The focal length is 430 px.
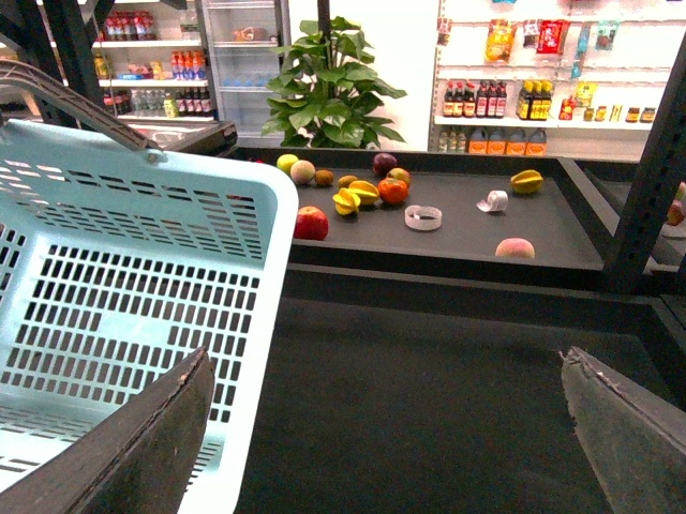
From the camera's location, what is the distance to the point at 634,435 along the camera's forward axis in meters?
0.078

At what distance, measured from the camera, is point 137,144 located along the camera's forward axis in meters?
0.346

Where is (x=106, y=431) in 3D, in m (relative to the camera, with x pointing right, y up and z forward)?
(-0.040, -0.029, 0.072)

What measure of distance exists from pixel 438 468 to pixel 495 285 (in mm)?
359

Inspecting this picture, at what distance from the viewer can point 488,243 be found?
105.6 cm

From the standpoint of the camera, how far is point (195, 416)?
9.0 cm

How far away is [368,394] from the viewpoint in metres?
0.650

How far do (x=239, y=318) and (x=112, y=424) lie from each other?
1.610ft

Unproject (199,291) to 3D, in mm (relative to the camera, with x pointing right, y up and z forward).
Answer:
(-186, -38, 551)

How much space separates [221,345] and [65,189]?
9.87 inches

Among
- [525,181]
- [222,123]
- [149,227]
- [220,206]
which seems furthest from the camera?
[222,123]

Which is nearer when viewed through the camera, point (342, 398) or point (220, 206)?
point (220, 206)

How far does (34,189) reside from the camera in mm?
440

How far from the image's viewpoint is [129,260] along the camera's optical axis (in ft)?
1.804

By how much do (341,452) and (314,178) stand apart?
1005 millimetres

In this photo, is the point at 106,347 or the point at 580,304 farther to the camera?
the point at 580,304

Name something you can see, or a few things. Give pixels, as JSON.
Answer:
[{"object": "potted plant", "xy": [333, 80]}]

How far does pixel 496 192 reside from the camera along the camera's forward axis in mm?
1193
